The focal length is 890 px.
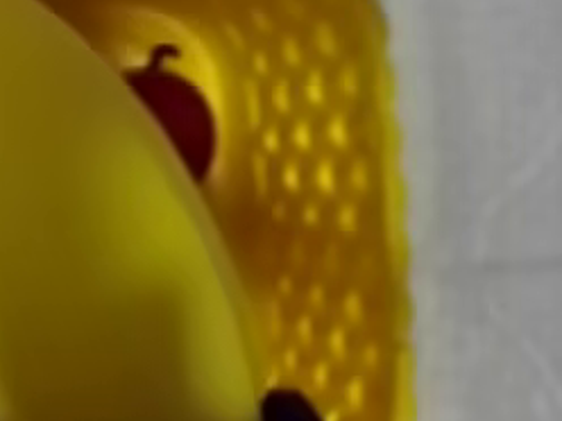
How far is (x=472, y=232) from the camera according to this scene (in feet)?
1.222

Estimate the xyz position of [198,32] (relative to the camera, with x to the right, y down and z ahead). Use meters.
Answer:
(-0.031, -0.067, 0.328)

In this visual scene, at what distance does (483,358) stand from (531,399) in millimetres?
35

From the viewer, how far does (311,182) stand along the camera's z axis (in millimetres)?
302

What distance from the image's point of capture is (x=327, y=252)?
29.7 centimetres

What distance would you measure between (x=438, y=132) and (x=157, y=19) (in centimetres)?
12.6

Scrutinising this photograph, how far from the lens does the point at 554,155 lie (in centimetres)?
38.1

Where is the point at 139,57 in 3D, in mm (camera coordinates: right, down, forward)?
(-53, -58, 328)

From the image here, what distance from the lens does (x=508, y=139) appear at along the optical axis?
37.4 centimetres

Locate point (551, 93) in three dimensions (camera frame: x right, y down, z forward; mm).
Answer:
(122, -52, 379)

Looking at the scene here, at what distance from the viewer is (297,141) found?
304 millimetres

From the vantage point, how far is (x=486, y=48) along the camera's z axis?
368 mm

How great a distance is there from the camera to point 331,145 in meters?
0.287

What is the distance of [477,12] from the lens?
36.6cm

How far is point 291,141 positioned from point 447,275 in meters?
0.105
